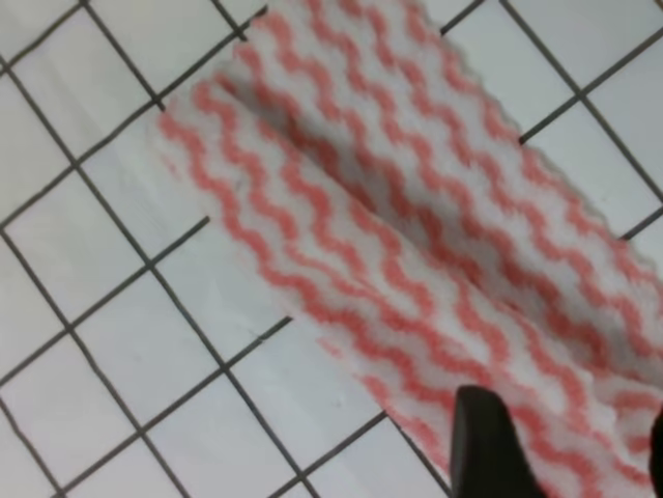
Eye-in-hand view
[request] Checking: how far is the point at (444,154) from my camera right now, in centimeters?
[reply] 22.6 cm
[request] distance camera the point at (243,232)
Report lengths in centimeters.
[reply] 23.7 cm
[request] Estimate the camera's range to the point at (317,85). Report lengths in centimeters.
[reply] 23.0 cm
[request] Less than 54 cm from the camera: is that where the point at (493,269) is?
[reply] Yes
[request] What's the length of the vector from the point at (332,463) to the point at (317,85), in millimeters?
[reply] 139 mm
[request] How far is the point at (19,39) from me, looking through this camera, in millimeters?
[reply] 249 mm
